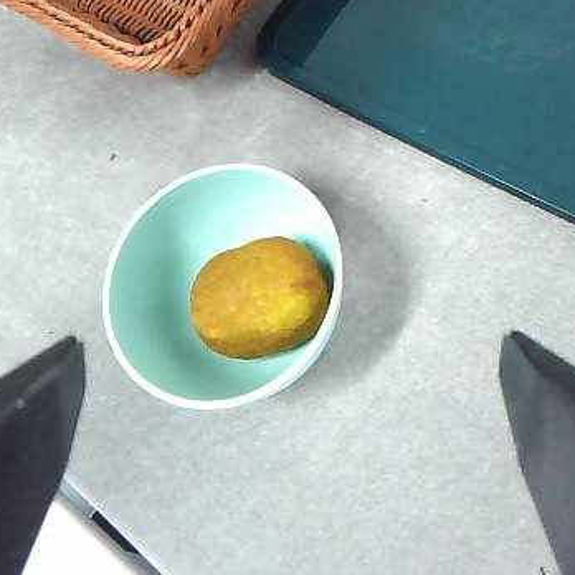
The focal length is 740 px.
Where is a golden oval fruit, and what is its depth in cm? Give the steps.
Location: (260, 296)
Opposite edges: (194, 324), (324, 274)
Apparent size = sqrt((324 - 194)^2 + (324 - 274)^2) = 139 px
True size: about 6.8 cm
Distance from the camera = focal length * true size / apparent size = 740 * 6.8 / 139 = 36.2 cm
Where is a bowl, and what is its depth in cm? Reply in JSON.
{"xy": [147, 281], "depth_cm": 38.3}
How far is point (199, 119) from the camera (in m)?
0.46
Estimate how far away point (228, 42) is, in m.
0.48
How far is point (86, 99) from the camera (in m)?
0.49
